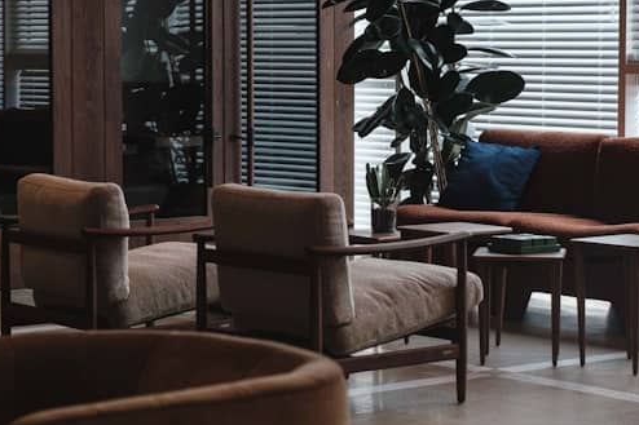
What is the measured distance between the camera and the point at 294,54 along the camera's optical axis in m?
9.77

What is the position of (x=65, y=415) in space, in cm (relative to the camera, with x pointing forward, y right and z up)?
(243, -41, -33)

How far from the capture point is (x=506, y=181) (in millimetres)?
8283

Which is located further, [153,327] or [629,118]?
[629,118]

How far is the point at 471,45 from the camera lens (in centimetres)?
938

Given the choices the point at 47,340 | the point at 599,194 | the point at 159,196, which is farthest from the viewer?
the point at 159,196

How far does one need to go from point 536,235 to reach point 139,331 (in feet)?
13.8

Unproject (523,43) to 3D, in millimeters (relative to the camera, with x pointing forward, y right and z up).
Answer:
(9228, 1268, 1055)

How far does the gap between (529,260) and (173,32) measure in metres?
3.54

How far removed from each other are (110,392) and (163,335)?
0.15 meters

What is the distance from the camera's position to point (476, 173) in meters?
8.34

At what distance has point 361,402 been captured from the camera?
5.98 metres

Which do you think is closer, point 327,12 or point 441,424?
point 441,424

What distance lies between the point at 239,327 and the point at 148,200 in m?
3.84

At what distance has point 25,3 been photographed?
884cm

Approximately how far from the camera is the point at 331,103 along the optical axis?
9.94m

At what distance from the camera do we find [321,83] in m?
9.85

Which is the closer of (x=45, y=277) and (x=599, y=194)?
(x=45, y=277)

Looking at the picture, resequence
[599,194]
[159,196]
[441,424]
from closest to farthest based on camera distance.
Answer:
[441,424], [599,194], [159,196]

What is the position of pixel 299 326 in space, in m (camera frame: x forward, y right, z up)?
(5.46, -0.07, -0.41)

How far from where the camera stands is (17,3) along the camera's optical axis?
881cm

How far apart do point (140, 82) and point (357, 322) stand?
420 centimetres

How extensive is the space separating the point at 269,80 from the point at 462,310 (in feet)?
13.6
